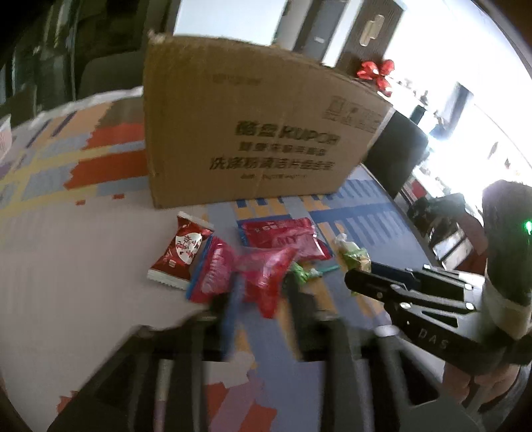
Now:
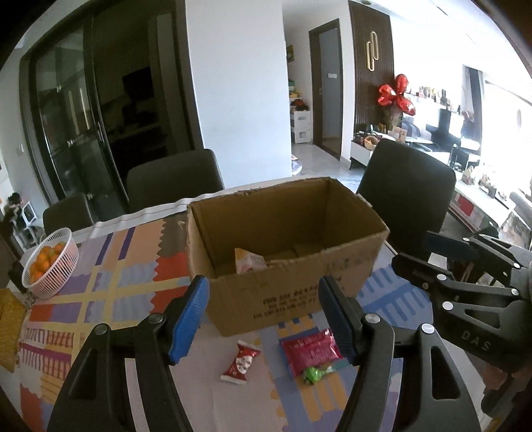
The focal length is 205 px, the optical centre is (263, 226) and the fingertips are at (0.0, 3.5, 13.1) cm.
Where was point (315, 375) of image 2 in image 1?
[300, 275]
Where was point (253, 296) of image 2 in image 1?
[229, 104]
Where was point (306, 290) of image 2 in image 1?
[296, 135]
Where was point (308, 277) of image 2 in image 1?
[309, 106]
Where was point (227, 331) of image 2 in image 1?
[163, 196]
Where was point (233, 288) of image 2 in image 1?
[210, 70]
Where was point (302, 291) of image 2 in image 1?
[291, 133]
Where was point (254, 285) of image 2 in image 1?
[241, 77]
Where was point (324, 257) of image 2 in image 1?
[336, 82]
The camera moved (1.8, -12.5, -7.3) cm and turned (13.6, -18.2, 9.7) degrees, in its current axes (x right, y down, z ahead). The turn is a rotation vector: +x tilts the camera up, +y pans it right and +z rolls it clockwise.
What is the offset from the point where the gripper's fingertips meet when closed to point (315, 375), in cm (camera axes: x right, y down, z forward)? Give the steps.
Match in image 1: (300, 275)
Lens distortion: too large to triangulate
Depth ~ 19.8 cm
Right of the camera ~ 6.4 cm
Down from the camera ~ 18.4 cm
From the fingertips = (right, down, depth) - fingertips = (6.4, 18.4, 19.8) - (0.0, 3.5, 13.1) = (6.4, 14.9, 6.7) cm
Is that point where the fingertips would close? no
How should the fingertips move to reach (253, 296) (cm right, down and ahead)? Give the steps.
Match in image 1: (229, 104)
Lens distortion: too large to triangulate
Depth ~ 20.9 cm
Right of the camera ~ -1.1 cm
Down from the camera ~ 7.6 cm
From the fingertips = (right, down, depth) - fingertips = (-1.1, 7.6, 20.9) - (0.0, 3.5, 13.1) = (-1.1, 4.1, 7.8) cm
Is that point where the fingertips would close? no
